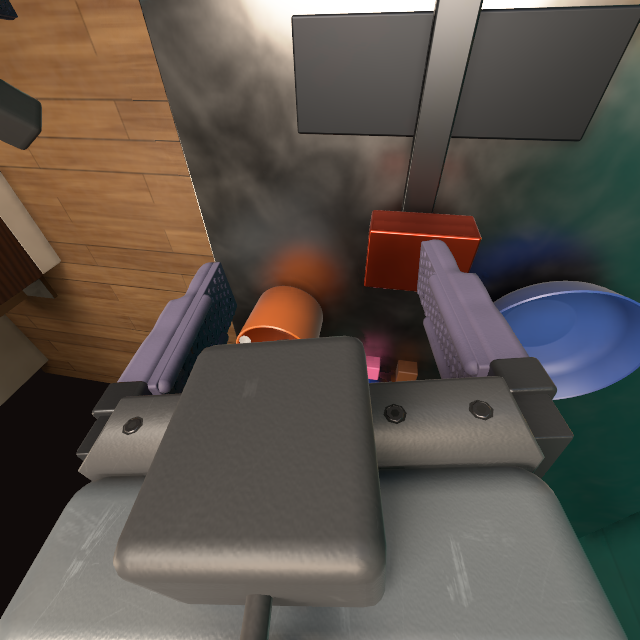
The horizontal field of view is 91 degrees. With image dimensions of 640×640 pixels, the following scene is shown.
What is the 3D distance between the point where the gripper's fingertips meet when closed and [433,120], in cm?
15.6

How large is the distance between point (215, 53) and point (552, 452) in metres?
0.315

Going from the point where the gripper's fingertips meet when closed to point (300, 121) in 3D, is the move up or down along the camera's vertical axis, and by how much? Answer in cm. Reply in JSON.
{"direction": "up", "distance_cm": 13.6}

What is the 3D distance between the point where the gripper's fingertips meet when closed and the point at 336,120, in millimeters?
160

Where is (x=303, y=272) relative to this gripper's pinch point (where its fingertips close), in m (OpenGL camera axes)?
(-0.020, 0.033, -0.205)

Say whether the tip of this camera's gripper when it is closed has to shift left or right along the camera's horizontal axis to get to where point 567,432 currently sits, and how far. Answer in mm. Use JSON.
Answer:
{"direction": "right", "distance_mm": 55}

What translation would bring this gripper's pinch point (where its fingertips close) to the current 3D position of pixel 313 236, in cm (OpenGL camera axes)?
(-0.7, 6.5, -17.1)

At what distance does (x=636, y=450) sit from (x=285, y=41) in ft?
2.245

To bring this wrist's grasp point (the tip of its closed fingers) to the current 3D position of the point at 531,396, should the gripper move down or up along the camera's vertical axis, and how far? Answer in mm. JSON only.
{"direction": "down", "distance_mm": 41}

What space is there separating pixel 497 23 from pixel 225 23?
182 millimetres

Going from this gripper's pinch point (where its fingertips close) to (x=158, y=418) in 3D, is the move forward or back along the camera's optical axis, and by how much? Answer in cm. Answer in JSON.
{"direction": "back", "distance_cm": 8.2}

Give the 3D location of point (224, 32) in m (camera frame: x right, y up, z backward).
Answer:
(-0.070, 0.209, -0.228)

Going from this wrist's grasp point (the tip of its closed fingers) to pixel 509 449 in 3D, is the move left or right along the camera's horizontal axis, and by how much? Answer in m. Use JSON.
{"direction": "right", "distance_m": 0.035}

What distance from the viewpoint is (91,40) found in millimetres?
1051

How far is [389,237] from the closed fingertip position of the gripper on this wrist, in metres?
0.086

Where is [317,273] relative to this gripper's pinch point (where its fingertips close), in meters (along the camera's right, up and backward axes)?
(-0.003, 0.031, -0.202)

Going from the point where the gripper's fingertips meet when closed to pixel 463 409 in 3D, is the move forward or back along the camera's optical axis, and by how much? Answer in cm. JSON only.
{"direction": "back", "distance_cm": 9.0}

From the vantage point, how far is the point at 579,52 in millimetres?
195

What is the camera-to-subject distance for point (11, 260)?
1554 mm

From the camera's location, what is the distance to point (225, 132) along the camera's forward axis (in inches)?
10.80
